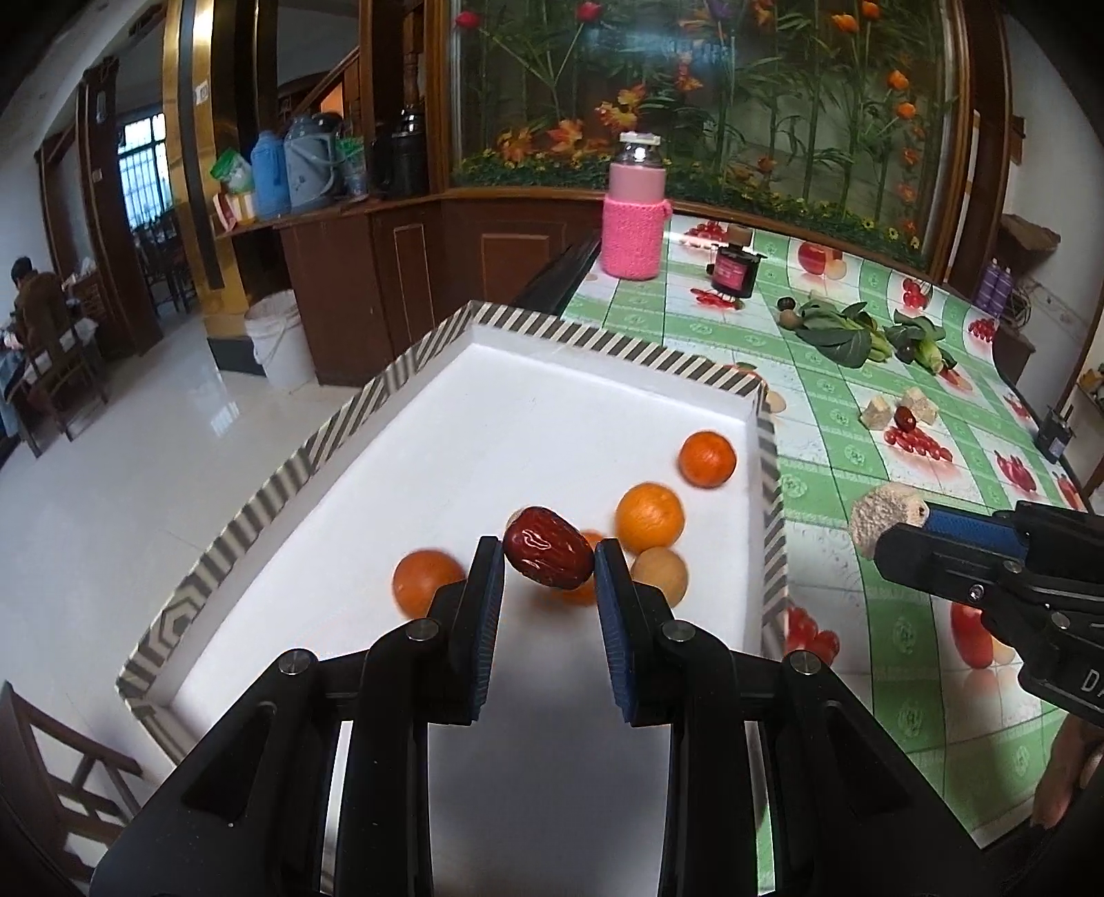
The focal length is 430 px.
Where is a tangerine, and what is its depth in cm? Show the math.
Position in the image: (649, 518)
Edge pixels: (615, 524), (682, 508)
Span in the image = √((682 - 615)² + (524 - 508)²) = 69 px
True span ≈ 3.1 cm
Depth = focal length · true span / span in the image = 430 · 3.1 / 69 = 19.3 cm
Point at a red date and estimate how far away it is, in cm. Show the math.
Position in the image: (546, 549)
Edge pixels: (511, 521), (585, 580)
Span in the image = √((585 - 511)² + (580 - 521)²) = 95 px
True span ≈ 2.7 cm
Depth = focal length · true span / span in the image = 430 · 2.7 / 95 = 12.2 cm
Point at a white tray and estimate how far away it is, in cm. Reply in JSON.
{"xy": [519, 409], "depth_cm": 27.1}
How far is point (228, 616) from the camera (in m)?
0.143
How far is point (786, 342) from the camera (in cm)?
39.3
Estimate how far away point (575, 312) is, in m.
0.405
